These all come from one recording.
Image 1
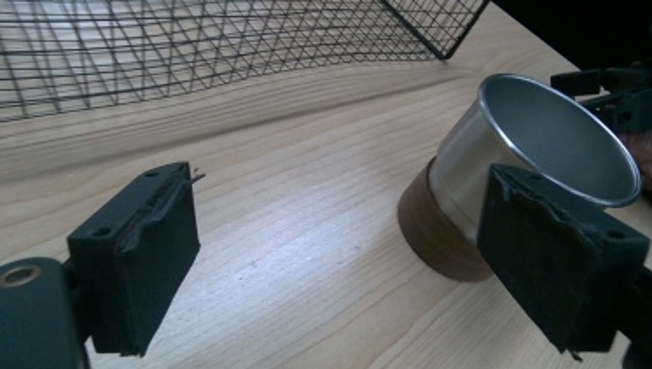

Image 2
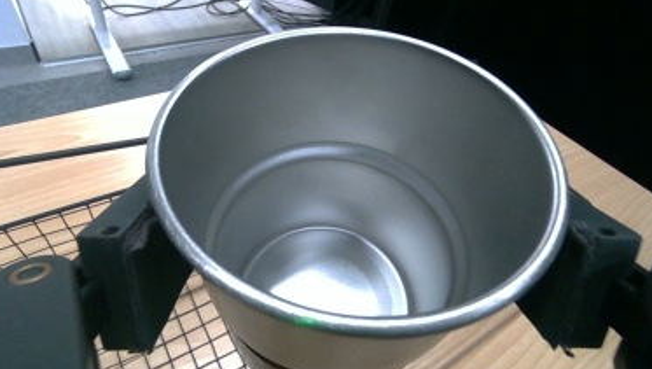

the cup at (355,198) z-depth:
126 mm
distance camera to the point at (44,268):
64 mm
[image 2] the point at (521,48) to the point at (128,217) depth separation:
949 mm
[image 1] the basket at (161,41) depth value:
245 mm
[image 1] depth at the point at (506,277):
94 mm
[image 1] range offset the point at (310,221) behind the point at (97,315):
129 mm
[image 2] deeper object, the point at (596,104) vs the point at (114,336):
The point at (596,104)
